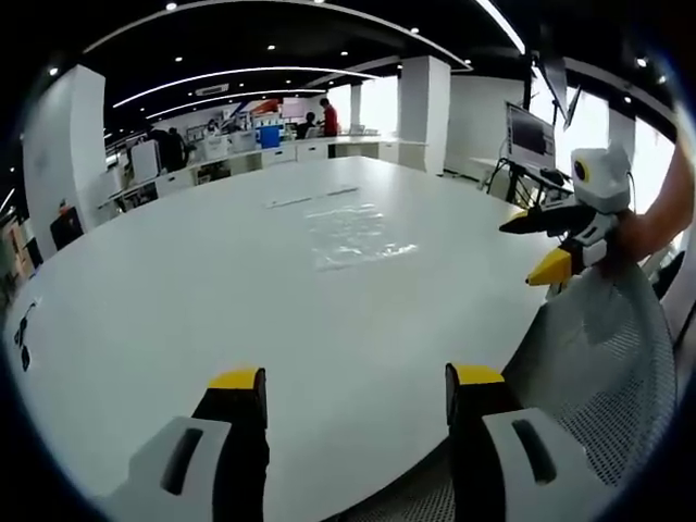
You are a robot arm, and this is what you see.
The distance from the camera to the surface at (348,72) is 444.8 centimetres.
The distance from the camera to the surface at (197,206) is 59.6 centimetres.
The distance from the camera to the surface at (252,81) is 446.1 centimetres.
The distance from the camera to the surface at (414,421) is 15.3 centimetres.
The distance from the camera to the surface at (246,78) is 418.1 centimetres.
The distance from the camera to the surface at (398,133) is 412.9 centimetres.
